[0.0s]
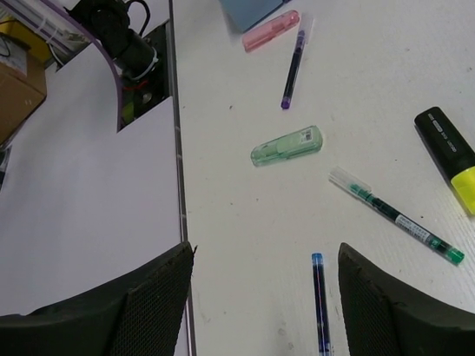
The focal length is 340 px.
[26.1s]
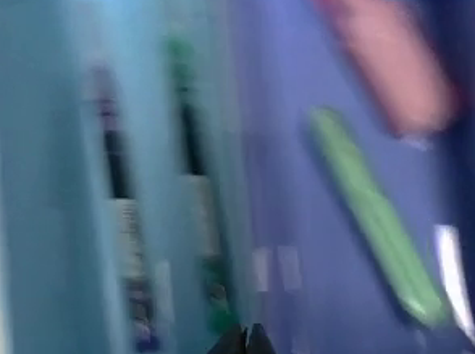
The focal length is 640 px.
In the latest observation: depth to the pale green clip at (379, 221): 20.9 cm
